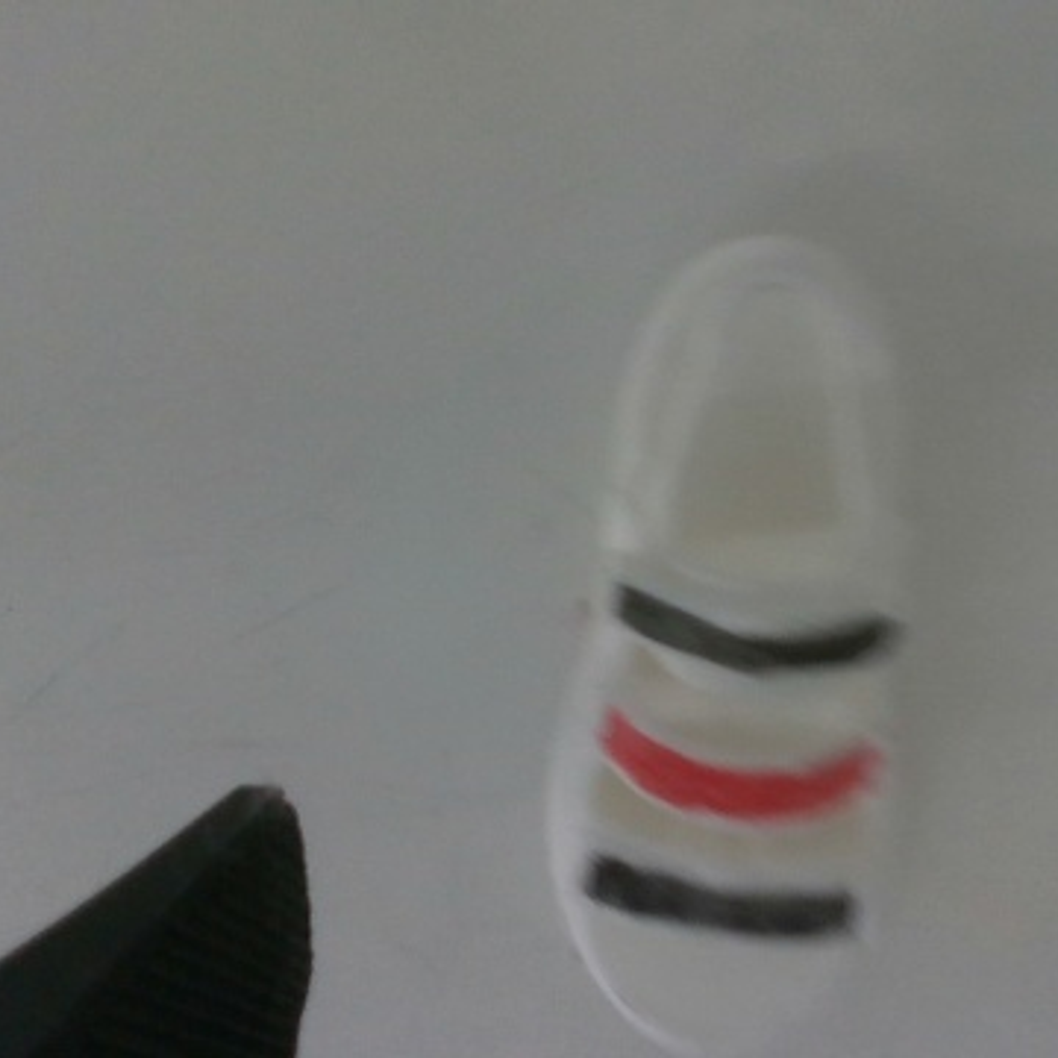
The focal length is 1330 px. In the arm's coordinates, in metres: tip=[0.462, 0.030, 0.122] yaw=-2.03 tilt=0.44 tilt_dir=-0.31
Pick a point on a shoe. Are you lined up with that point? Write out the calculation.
Shoe: pixel (730, 636)
Going straight down, the gripper lands at: (718, 776)
Error right in the picture ≈ 0.002 m
Error up in the picture ≈ 0.021 m
Picture right, in the arm's axes = (cos(yaw), sin(yaw)) = (cos(-2.03), sin(-2.03)) = (-0.443, -0.896)
Picture up, in the arm's axes = (-sin(yaw), cos(yaw)) = (0.896, -0.443)
Move = error right * picture right + error up * picture up = 0.002 * (-0.443, -0.896) + 0.021 * (0.896, -0.443) = (0.018, -0.011) m
New position = tip + move = (0.462, 0.030) + (0.018, -0.011) = (0.480, 0.019) m
Distance to move = sqrt(0.018^2 + (-0.011)^2) = 0.021 m
Lined up (within 0.02 m)? 0.021 >= 0.02, so no
